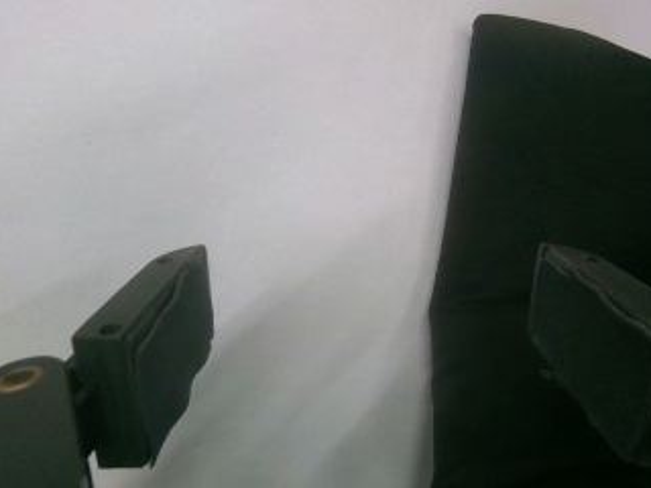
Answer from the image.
Q: What depth does the camera see the cloth at (597, 153) at, in cm?
A: roughly 19.0 centimeters
Q: The point at (416, 464) and the point at (314, 423): distance, in cm?
A: roughly 3.1 centimeters
Q: depth of the point at (416, 464)
In cm, please.
A: roughly 12.4 centimeters
